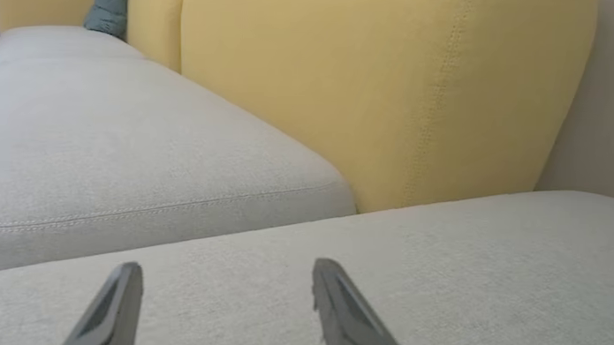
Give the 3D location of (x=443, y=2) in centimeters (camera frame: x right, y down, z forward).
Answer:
(16.7, -21.2, 61.6)

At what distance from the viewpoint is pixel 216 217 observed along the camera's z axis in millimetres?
542

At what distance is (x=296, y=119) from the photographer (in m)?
0.880

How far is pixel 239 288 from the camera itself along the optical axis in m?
0.300

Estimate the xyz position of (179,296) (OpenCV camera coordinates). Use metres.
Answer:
(-0.087, 0.086, 0.283)

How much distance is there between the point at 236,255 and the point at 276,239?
0.048 m

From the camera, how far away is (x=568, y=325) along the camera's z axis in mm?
310

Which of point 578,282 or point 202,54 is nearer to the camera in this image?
point 578,282

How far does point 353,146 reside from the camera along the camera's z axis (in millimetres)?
738

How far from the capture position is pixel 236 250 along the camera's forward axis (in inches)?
14.18

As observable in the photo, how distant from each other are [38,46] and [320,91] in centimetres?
128.5

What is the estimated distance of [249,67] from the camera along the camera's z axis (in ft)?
3.435

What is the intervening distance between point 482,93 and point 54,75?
91.5 centimetres

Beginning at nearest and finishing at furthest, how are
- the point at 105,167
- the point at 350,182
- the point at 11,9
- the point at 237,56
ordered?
the point at 105,167, the point at 350,182, the point at 237,56, the point at 11,9

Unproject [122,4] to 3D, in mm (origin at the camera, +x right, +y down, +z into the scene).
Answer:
(-896, -823, 2100)

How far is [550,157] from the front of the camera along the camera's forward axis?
0.819 m

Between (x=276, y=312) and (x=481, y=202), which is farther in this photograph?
(x=481, y=202)

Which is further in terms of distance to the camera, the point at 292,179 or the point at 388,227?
the point at 292,179

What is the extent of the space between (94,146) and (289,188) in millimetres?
279

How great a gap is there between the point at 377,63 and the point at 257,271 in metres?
0.453

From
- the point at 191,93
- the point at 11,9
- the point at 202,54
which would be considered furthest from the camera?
the point at 11,9

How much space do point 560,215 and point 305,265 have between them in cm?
33.4

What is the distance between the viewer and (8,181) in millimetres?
473
